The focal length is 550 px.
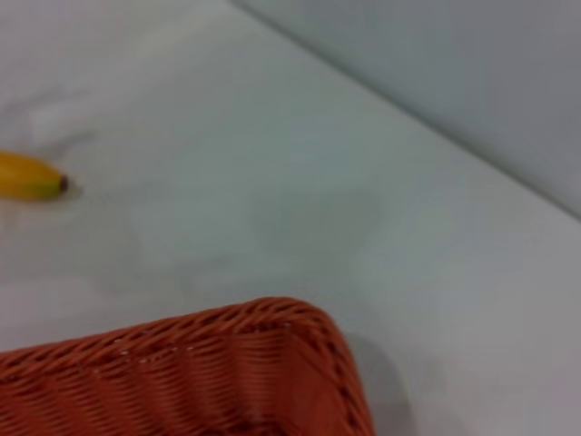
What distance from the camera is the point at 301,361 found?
293 millimetres

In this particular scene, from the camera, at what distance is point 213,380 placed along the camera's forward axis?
30.5cm

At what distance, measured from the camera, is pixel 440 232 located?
0.38 metres

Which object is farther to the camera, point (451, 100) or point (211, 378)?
point (451, 100)

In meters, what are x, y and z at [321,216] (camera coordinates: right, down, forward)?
(0.018, -0.002, 0.399)

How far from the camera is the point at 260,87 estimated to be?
486 mm

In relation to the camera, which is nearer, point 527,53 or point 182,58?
point 527,53

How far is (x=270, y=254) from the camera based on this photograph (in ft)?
1.26

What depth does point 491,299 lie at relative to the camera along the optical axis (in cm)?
35.3

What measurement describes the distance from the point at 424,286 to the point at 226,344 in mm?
140

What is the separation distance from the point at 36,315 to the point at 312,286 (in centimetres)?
18.6

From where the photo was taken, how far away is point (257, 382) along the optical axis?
1.014 feet

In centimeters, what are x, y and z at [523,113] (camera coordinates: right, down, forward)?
(15.3, -7.1, 37.5)

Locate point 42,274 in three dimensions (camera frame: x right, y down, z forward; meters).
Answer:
(-0.179, 0.039, 0.390)

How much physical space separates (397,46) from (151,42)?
0.24 metres

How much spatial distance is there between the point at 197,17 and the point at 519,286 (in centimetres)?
39.5

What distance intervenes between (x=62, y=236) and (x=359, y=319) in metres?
0.23

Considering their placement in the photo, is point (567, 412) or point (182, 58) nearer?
point (567, 412)

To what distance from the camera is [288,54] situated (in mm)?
512

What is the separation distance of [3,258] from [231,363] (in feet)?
0.69

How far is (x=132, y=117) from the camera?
0.47 metres
